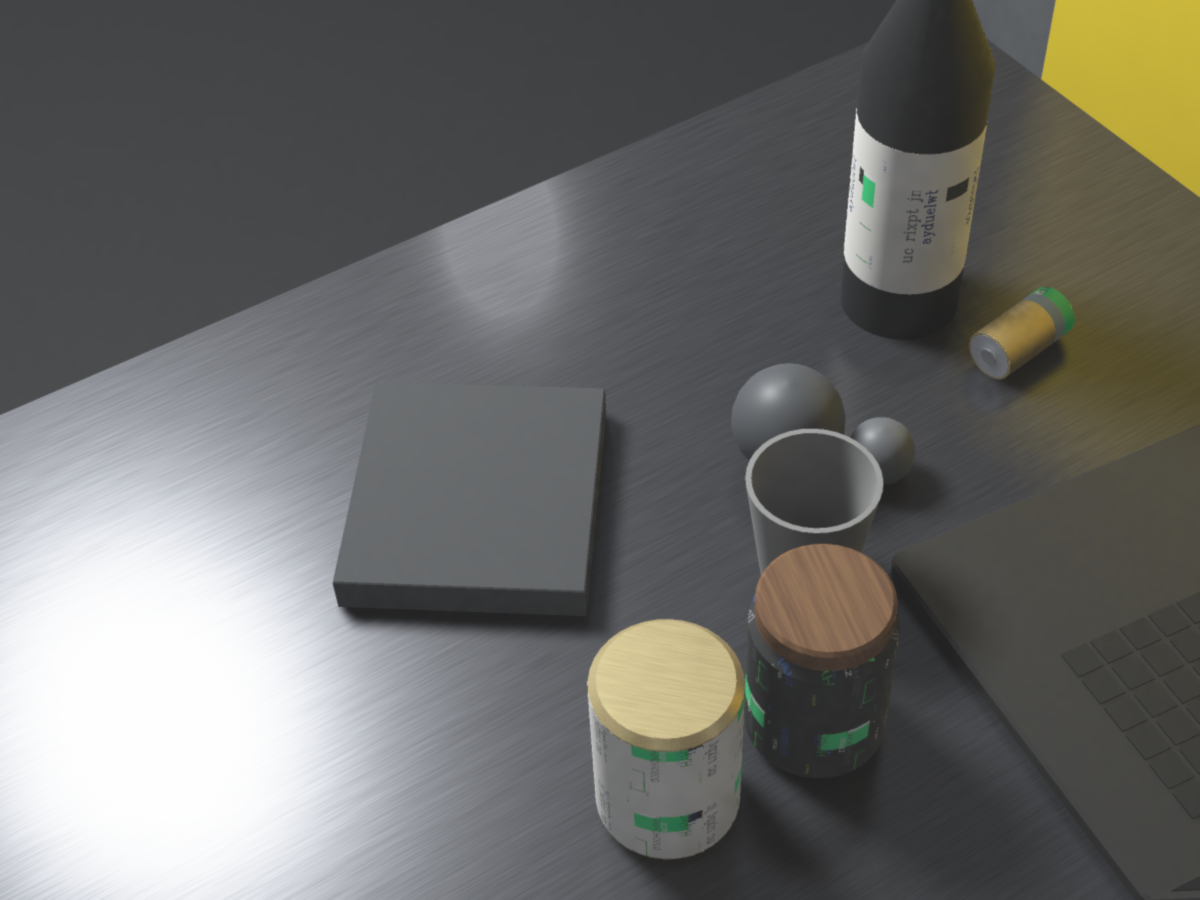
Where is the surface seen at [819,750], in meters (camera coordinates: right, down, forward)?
(0.111, 0.151, 0.889)

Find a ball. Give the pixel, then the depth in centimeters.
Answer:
(784, 406), 100.5 centimeters

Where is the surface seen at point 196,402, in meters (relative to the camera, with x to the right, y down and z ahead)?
(-0.254, -0.030, 1.111)

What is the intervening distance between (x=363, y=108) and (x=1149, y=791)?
7.114 feet

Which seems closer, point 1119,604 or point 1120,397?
point 1119,604

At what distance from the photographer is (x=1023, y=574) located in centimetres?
98.3

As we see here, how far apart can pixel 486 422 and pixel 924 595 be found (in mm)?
278

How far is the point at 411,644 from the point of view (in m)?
0.982

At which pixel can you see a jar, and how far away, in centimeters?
[820,660], 83.6 centimeters

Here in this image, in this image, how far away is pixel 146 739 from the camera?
0.947 metres

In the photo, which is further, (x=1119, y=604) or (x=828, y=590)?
(x=1119, y=604)

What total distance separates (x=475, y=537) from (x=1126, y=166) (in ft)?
1.807

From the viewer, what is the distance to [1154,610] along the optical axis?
96.4cm

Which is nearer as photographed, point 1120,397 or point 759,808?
point 759,808

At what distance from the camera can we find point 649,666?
2.736 ft

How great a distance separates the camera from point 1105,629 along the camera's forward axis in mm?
957

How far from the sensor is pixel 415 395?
1.075 metres

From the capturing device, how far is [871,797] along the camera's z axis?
2.978ft

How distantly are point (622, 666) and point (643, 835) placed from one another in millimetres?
96
